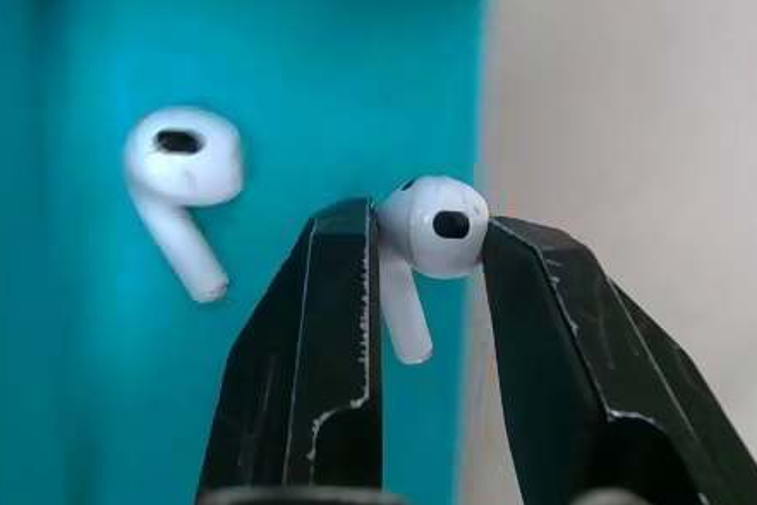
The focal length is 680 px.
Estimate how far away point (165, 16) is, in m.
0.107
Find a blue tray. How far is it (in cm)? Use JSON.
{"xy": [91, 2], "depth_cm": 10.4}
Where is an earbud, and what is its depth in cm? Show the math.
Pixel: (182, 155)
Edges: (178, 107), (195, 302)
Span in pixels = √((195 − 178)² + (302 − 107)²) = 196 px
Actual span ≈ 3.2 cm
Distance from the camera = focal length × actual span / span in pixels = 680 × 3.2 / 196 = 11.1 cm
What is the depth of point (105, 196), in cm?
11.0
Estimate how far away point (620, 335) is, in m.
0.068
